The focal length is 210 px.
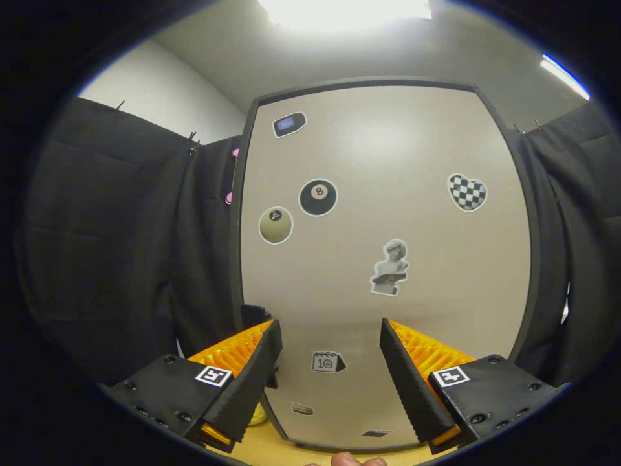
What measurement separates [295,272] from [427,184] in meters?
0.187

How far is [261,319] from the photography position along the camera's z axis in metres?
0.204

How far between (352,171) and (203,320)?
1.108 metres

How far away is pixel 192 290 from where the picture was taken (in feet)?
3.078

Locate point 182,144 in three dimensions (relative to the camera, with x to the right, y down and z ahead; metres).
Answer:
(-0.949, -0.721, 1.164)

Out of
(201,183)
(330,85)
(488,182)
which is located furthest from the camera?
(201,183)

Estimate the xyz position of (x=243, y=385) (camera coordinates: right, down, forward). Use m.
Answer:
(-0.033, 0.077, 0.065)

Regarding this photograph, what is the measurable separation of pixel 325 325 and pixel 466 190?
0.238 m

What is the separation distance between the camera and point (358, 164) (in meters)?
0.225

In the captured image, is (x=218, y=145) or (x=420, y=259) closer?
(x=420, y=259)

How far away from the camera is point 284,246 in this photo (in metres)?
0.240

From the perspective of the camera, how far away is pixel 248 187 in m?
0.270

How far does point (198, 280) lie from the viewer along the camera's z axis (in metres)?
0.945

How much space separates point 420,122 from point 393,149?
0.225ft

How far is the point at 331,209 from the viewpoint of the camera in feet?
0.749

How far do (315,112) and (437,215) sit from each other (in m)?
0.232

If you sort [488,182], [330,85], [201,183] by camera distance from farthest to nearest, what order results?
[201,183], [330,85], [488,182]

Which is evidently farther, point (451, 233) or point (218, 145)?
point (218, 145)

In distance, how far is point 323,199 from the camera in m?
0.233

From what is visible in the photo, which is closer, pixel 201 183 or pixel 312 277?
pixel 312 277

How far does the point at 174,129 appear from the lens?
1575mm

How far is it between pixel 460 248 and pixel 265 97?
0.414 metres

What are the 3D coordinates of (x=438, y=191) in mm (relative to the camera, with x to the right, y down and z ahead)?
(139, -53, 191)
